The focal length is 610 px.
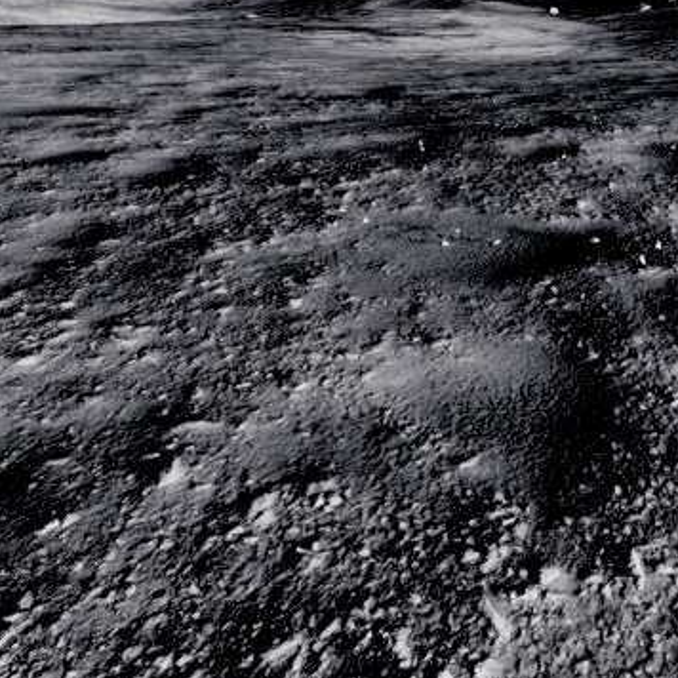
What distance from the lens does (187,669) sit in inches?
52.9

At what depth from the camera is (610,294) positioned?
3.14 meters

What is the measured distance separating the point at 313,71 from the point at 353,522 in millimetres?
11163

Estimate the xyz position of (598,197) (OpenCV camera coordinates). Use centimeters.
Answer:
(183, -96, 452)

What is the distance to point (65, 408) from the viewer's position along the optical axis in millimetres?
2298

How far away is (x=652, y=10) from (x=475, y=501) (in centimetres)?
3819

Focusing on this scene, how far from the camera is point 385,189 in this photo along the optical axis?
4.75 m

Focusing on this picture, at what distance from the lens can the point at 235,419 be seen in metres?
2.22

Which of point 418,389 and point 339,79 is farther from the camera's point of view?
point 339,79

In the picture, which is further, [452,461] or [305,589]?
[452,461]

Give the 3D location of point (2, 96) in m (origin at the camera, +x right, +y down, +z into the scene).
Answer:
(-3.98, -2.80, 7.72)

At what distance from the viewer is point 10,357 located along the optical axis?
8.56 feet

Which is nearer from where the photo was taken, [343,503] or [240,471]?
[343,503]

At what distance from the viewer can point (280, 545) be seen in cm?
168

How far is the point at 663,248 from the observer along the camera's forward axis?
3.68 metres

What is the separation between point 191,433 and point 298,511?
0.56 metres

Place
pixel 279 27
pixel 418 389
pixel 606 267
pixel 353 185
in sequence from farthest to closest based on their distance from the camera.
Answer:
pixel 279 27
pixel 353 185
pixel 606 267
pixel 418 389

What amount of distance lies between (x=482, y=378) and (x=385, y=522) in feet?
2.99

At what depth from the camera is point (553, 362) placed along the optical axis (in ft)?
8.42

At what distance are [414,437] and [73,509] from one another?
45.1 inches

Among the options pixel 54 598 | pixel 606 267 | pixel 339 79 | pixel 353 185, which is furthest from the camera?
pixel 339 79

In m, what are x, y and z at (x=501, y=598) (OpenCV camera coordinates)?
(0.43, 0.69, 1.53)

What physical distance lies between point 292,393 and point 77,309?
1.33 meters
